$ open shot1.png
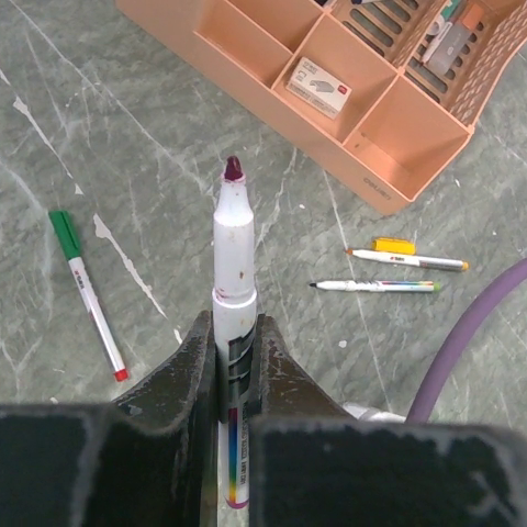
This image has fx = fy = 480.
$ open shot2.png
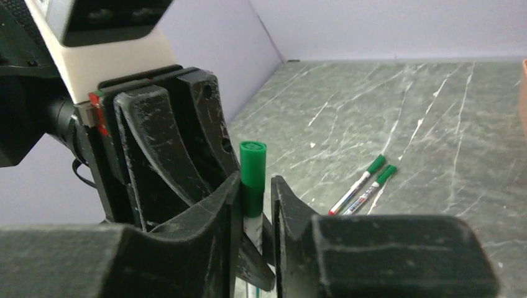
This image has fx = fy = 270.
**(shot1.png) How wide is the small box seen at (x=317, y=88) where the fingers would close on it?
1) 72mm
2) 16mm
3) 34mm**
3)

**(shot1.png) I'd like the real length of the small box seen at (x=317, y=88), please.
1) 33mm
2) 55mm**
2)

